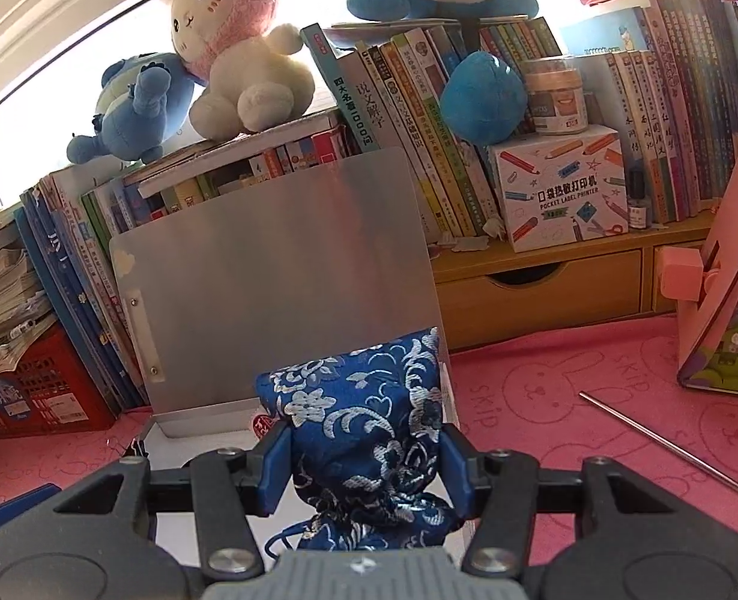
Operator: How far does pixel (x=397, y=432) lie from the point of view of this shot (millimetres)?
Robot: 131 millimetres
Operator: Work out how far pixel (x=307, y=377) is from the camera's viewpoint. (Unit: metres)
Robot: 0.146 metres
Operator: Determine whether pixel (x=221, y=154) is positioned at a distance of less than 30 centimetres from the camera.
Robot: No
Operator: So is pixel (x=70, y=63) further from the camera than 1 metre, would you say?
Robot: No
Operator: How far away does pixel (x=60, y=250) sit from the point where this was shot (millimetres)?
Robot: 384 millimetres
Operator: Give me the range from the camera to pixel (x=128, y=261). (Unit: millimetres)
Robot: 404 millimetres
